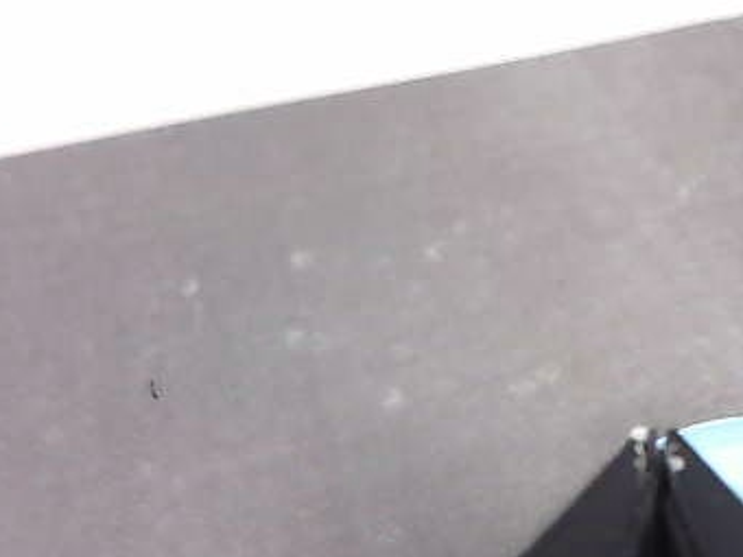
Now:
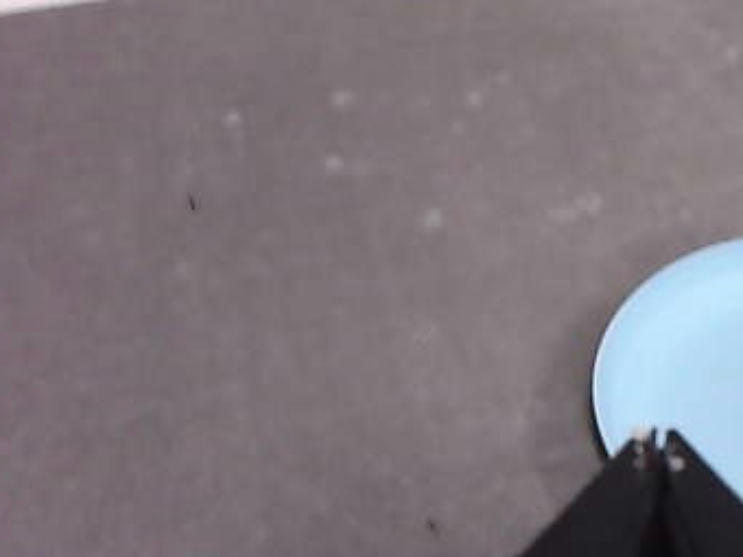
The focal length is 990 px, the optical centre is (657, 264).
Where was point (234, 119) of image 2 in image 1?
[193, 288]
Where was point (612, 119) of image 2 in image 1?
[569, 273]
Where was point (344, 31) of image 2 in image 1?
[300, 178]
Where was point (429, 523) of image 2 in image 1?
out of view
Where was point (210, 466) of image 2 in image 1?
out of view
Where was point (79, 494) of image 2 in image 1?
out of view
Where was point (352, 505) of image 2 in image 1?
out of view
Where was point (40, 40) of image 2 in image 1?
out of view
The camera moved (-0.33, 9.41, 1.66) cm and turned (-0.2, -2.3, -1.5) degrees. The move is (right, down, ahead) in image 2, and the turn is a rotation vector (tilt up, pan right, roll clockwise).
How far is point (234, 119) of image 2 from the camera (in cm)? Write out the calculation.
In image 1: (193, 288)
Lens distortion: small
Without the rotation = (193, 288) rotated by (0.2, 2.3, 1.5) degrees = (240, 273)
Shift in y = 273 - 119 = 154 px
Pixels from centre = 273 - 264 = 9 px
Depth = (focal length * move down - pixels from centre * move ahead) / shift = (990 * 9.41 - 9 * 1.66) / 154 = (9315.9 - 14.94) / 154 = 9300.96 / 154 = 60.4 cm
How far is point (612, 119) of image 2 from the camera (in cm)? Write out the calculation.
In image 1: (569, 273)
Lens distortion: small
Without the rotation = (569, 273) rotated by (0.2, 2.3, 1.5) degrees = (609, 268)
Shift in y = 268 - 119 = 149 px
Pixels from centre = 268 - 264 = 4 px
Depth = (focal length * move down - pixels from centre * move ahead) / shift = (990 * 9.41 - 4 * 1.66) / 149 = (9315.9 - 6.64) / 149 = 9309.26 / 149 = 62.5 cm
